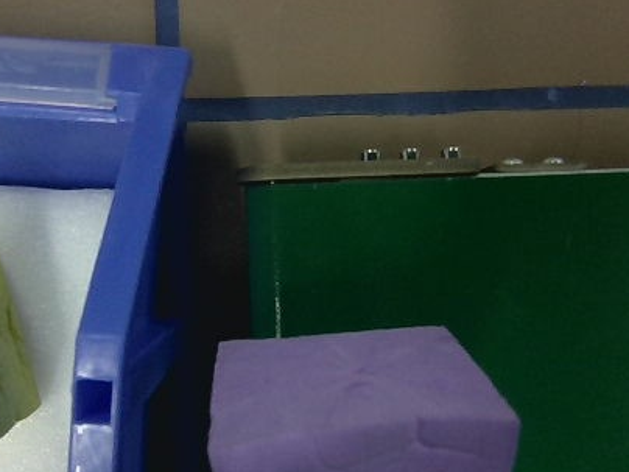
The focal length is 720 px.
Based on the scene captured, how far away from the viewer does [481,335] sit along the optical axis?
24.3 centimetres

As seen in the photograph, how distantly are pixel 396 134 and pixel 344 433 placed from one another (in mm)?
192

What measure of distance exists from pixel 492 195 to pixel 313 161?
0.090 metres

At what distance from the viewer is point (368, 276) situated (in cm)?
24.2

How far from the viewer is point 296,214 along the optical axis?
240 mm

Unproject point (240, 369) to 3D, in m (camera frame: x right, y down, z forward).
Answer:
(-0.017, 0.031, 0.167)

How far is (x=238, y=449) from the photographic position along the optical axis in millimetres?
138

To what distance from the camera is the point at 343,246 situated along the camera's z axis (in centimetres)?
24.1

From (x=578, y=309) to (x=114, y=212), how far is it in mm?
156

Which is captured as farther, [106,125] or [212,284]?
[212,284]

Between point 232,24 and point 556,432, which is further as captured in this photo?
point 232,24

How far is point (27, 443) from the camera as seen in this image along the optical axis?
26.7cm

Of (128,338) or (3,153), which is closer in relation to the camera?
(128,338)

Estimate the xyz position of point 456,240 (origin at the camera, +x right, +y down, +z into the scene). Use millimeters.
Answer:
(48, 2, 243)

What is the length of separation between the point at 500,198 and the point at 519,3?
0.375 feet

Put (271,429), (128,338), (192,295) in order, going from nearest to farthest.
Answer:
(271,429) → (128,338) → (192,295)

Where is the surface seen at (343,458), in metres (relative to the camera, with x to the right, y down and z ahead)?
(0.006, 0.044, 0.139)

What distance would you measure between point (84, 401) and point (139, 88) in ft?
0.377

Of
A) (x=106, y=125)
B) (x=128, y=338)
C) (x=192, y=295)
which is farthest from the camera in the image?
(x=192, y=295)

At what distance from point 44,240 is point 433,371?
0.171 meters

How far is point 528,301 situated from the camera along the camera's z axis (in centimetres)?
24.4

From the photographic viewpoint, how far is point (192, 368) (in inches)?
11.93

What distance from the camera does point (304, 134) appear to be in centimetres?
30.9
